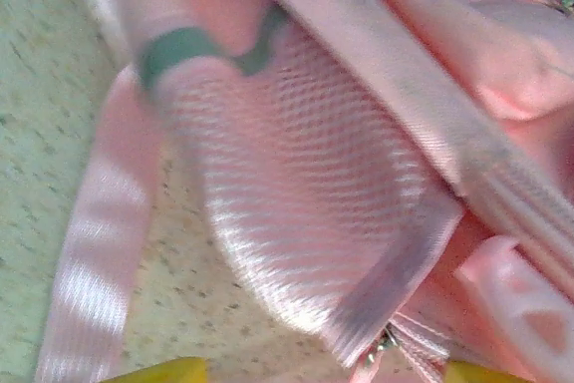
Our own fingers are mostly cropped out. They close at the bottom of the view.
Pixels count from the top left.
Prompt: Camera view: the pink strap @ x=91, y=270 left or right of the gripper? Reply in plain English.
Response: The pink strap @ x=91, y=270? left.

Prompt: The pink strap @ x=91, y=270 is how far from the camera? Reply in plain English.
Response: I'd say 5.7 in.

